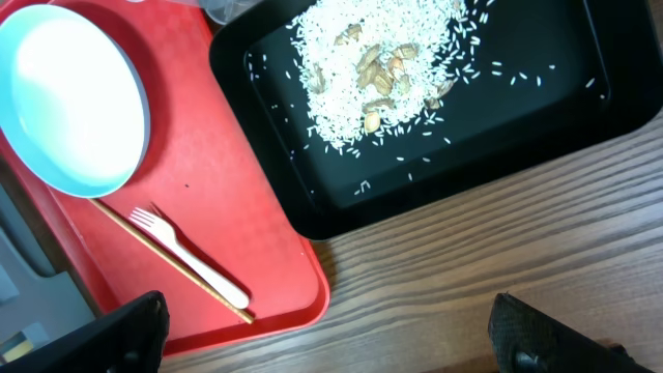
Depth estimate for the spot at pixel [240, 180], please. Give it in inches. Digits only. 13.0
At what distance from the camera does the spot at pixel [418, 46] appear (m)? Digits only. 0.255
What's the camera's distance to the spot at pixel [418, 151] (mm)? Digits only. 281
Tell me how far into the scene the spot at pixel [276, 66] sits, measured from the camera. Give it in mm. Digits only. 288
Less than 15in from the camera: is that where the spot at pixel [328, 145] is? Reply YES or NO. YES.
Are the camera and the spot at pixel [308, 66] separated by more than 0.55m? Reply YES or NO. NO.
